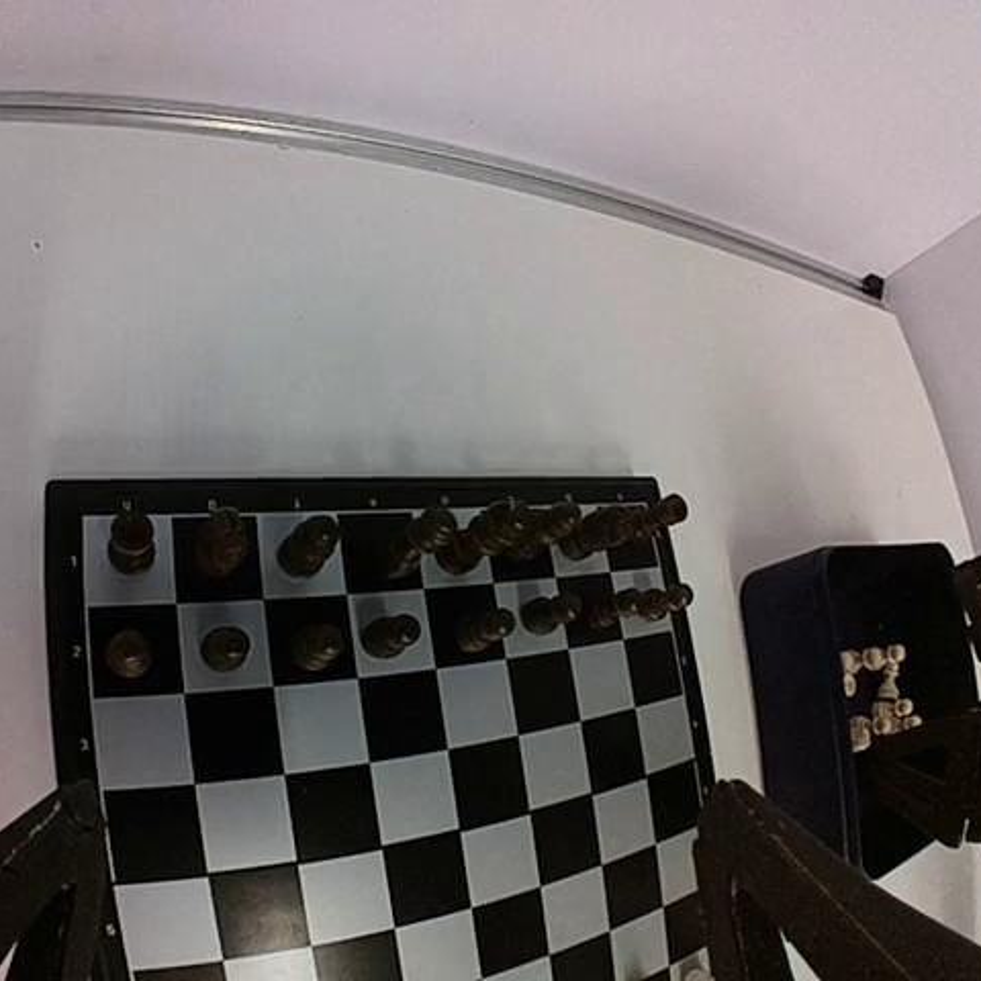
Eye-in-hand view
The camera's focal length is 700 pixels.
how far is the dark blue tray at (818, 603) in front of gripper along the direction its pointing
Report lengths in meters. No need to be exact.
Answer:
About 0.19 meters.
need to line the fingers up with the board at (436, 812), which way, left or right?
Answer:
I'm going with right.
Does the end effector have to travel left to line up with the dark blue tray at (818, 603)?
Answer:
No.
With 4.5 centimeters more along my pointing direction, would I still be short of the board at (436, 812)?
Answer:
Yes.
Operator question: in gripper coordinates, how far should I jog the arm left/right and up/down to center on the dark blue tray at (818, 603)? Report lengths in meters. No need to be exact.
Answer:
You'd move 0.21 meters right and 0.10 meters down.
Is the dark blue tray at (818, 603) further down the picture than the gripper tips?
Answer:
No.
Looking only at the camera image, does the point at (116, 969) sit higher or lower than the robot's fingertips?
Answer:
The point at (116, 969) is lower in the camera image.
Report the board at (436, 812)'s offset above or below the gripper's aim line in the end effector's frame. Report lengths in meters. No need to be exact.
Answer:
It's 0.13 meters down.
